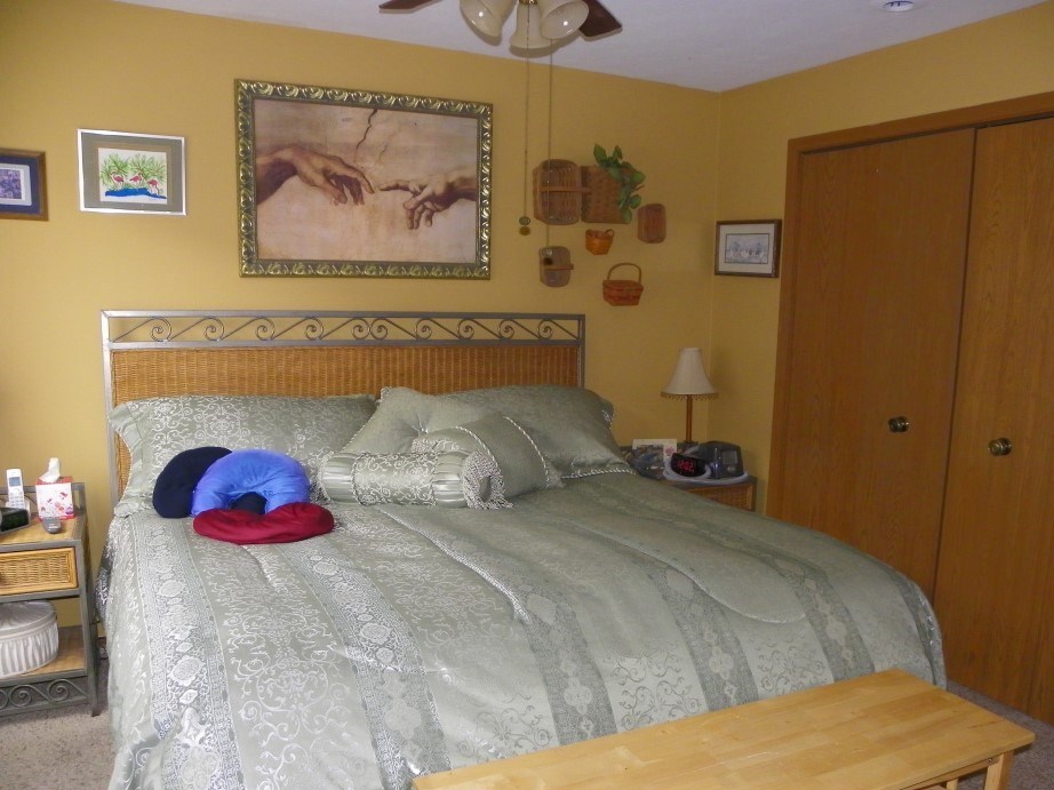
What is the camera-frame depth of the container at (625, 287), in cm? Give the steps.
Edge pixels: (622, 261), (622, 307)
Physical size across the line of sight ~ 21.1 cm
Size in the image = 307 - 261 = 46 px
Focal length ~ 880 px
Depth = focal length * physical size / size in the image = 880 * 21.1 / 46 = 403.7 cm
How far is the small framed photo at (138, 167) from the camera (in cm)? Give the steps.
Edge pixels: (78, 171), (186, 171)
Physical size across the line of sight ~ 38.6 cm
Size in the image = 186 - 78 = 108 px
Depth = focal length * physical size / size in the image = 880 * 38.6 / 108 = 314.5 cm
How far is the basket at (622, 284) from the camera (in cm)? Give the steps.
Edge pixels: (622, 261), (622, 307)
Physical size across the line of sight ~ 21.2 cm
Size in the image = 307 - 261 = 46 px
Depth = focal length * physical size / size in the image = 880 * 21.2 / 46 = 405.6 cm
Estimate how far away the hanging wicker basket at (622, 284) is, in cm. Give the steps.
Edge pixels: (622, 261), (622, 307)
Physical size across the line of sight ~ 21.2 cm
Size in the image = 307 - 261 = 46 px
Depth = focal length * physical size / size in the image = 880 * 21.2 / 46 = 405.6 cm
